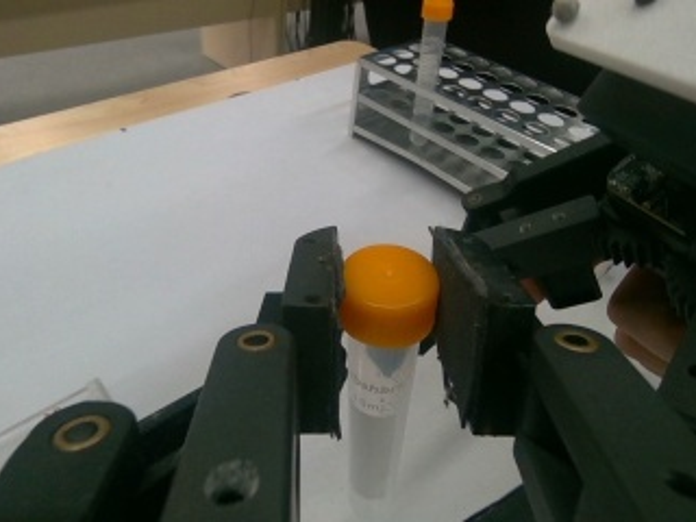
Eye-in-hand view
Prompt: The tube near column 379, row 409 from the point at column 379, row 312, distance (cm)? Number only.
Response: 4.1

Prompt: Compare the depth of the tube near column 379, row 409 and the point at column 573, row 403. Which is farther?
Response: tube near column 379, row 409

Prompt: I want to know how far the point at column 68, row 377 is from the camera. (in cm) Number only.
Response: 23.1

